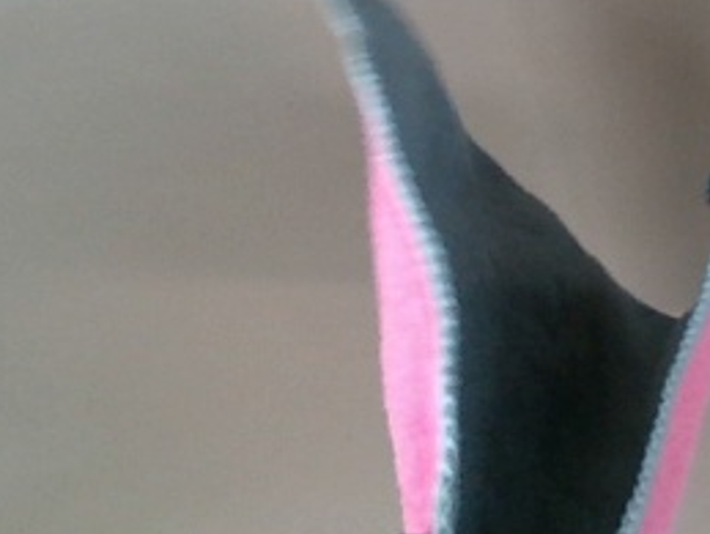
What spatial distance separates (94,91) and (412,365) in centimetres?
41.0

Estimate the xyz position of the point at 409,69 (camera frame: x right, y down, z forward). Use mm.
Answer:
(12, -40, 216)

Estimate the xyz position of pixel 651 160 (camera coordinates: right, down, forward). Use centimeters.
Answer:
(13.4, -4.9, 46.8)

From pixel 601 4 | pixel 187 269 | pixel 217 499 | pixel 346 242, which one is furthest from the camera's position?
pixel 217 499

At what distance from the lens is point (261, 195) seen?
21.63 inches

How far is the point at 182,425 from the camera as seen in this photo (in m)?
0.643

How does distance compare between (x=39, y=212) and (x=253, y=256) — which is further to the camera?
(x=39, y=212)

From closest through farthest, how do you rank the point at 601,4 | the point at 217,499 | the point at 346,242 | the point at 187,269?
the point at 601,4 → the point at 346,242 → the point at 187,269 → the point at 217,499

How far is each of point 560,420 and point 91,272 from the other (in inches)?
18.24

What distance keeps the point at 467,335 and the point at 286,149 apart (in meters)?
0.370

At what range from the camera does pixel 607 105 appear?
46.4 cm

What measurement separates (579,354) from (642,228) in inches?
11.91

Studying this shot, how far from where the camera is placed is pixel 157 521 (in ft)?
2.254

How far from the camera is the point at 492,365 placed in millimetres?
175

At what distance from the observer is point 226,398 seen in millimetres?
621

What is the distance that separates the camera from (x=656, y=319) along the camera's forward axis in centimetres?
24.9

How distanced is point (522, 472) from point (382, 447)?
17.02 inches

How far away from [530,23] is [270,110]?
139mm

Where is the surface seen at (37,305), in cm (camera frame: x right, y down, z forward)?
(-17.7, 2.1, 63.8)

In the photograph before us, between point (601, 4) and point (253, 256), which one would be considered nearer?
point (601, 4)

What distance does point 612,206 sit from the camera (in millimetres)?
485

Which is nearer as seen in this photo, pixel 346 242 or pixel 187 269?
pixel 346 242

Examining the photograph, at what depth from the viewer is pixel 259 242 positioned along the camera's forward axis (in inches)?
22.19
